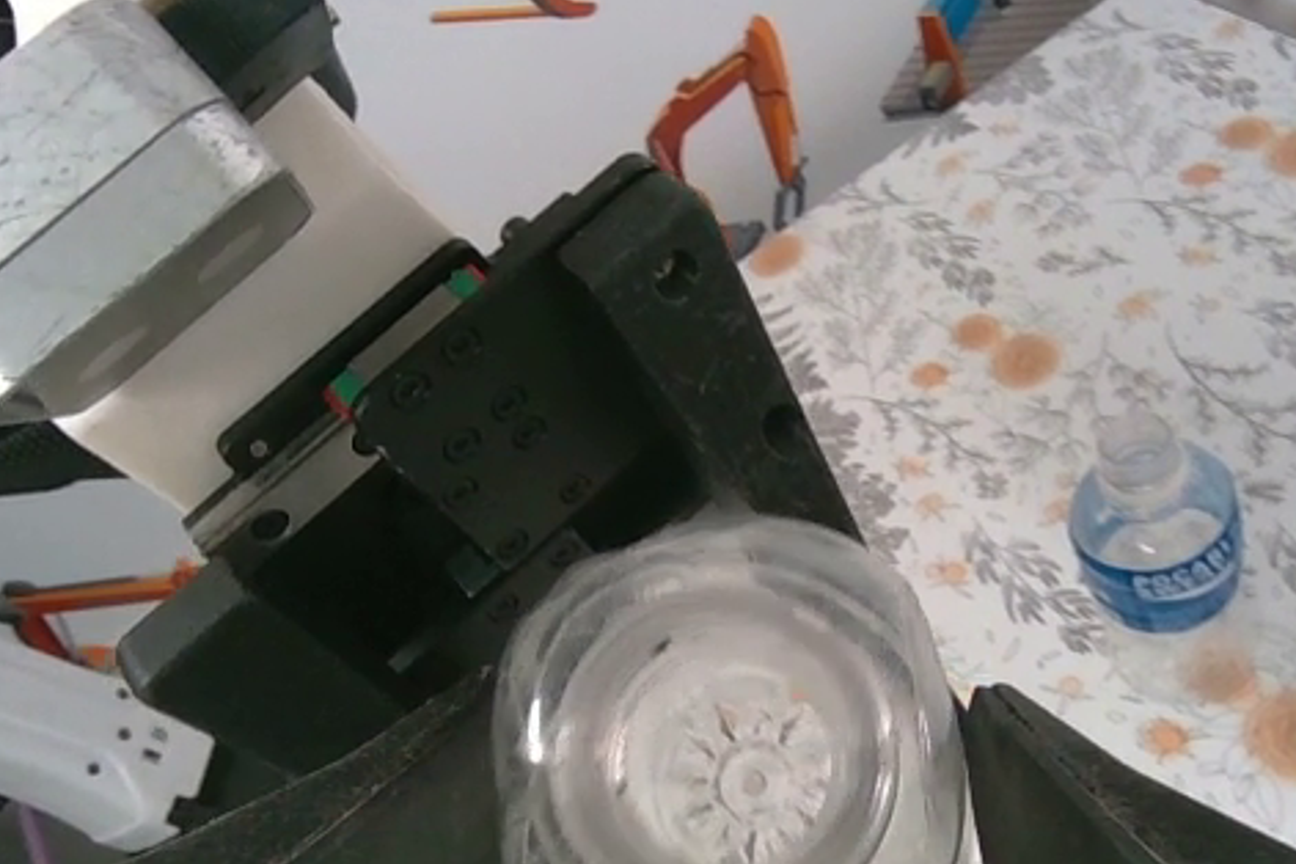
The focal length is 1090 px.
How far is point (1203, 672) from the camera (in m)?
0.486
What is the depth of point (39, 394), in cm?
11.6
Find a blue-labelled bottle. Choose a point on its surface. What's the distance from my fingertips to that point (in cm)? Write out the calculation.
Where the fingertips would meet: pixel (741, 702), depth ~ 14.9 cm
Blue-labelled bottle: pixel (1154, 524), depth ~ 38.9 cm
Ahead = object depth - fingertip depth = 38.9 - 14.9 = 24.0 cm
Right of the fingertips ~ 14.6 cm
Down from the fingertips ~ -3.3 cm
Total distance = sqrt(ahead**2 + right**2 + down**2) = sqrt(24.0**2 + 14.6**2 + (-3.3)**2) = 28.3 cm
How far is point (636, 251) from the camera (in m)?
0.155
